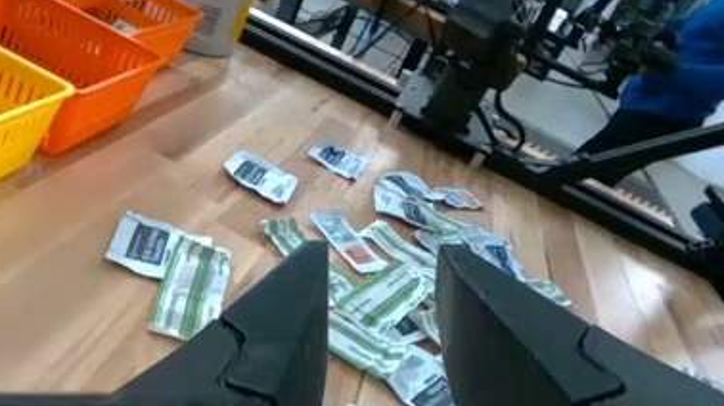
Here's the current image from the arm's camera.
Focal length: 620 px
pixel column 213, row 156 minus pixel column 631, row 362 depth: 41.6 centimeters
pixel column 248, row 123 camera range: 56.5 centimeters
depth to pixel column 228, row 140: 51.6 centimeters
range to pixel column 675, row 339: 57.5 centimeters
pixel column 240, row 320 camera depth: 7.5 centimeters
